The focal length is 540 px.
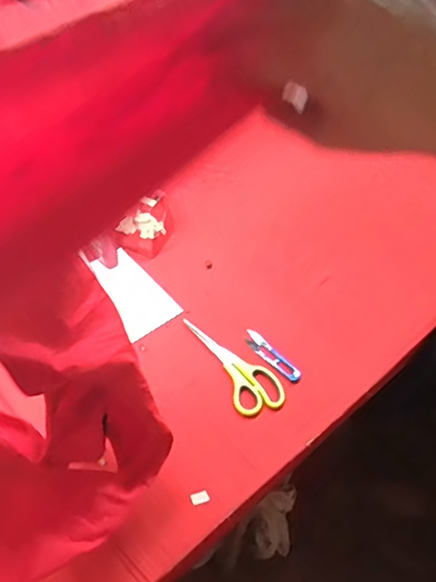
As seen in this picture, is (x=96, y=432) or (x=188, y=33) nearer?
(x=188, y=33)

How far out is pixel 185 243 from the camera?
946mm

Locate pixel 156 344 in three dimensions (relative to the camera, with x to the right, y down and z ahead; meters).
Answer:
(-0.090, 0.078, 0.785)

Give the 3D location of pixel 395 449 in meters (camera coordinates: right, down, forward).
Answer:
(0.447, 0.398, 1.341)

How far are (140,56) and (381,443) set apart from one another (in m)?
1.236

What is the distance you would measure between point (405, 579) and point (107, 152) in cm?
127.3

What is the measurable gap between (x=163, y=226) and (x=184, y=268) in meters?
0.118

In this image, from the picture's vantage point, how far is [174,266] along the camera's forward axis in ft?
3.128

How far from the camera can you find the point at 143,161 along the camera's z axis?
1.246 feet

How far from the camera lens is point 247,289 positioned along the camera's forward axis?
0.943 m

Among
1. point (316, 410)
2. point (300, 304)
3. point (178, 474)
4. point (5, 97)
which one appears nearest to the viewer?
point (5, 97)

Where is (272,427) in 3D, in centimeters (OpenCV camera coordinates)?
(7.3, 18.4, 72.2)

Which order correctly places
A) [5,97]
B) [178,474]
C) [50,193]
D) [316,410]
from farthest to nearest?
[316,410]
[178,474]
[50,193]
[5,97]

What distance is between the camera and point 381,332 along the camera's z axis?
0.921 metres

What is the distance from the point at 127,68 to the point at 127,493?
43.8cm

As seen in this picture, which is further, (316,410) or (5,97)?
(316,410)

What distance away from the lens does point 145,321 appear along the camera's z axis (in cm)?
84.4

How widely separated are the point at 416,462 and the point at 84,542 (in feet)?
3.349

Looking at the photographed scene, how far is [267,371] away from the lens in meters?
0.765

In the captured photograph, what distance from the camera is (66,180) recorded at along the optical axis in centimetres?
39.6

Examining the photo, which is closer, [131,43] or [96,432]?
[131,43]

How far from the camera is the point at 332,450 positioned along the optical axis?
54.71 inches

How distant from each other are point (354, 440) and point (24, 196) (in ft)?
3.867
